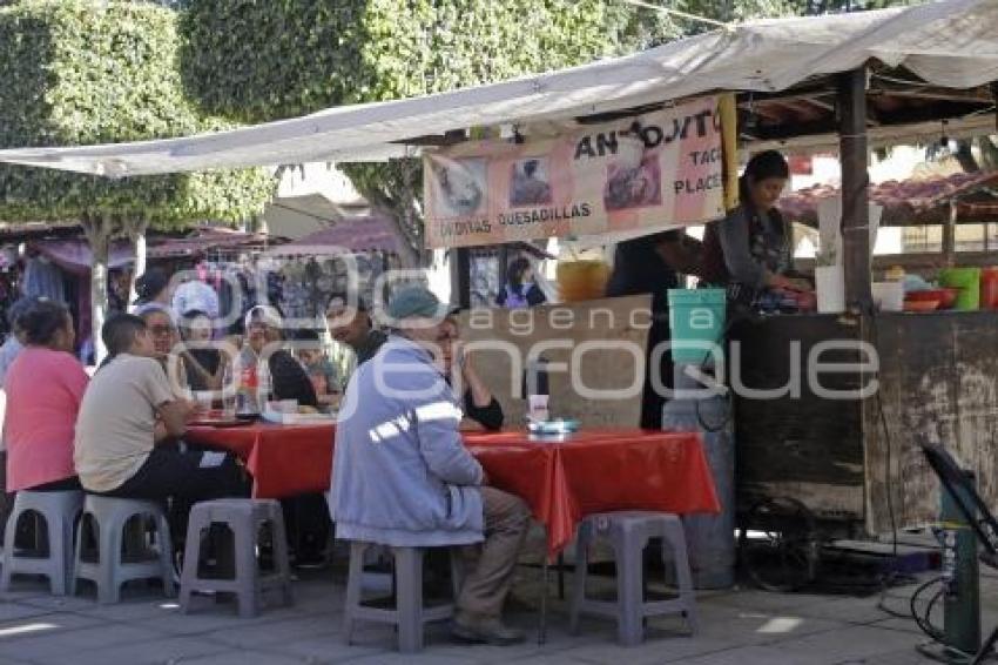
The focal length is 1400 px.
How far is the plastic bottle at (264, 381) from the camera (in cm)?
811.7
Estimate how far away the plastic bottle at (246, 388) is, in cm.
793.0
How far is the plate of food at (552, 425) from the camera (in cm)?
628.5
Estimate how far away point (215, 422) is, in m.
7.680
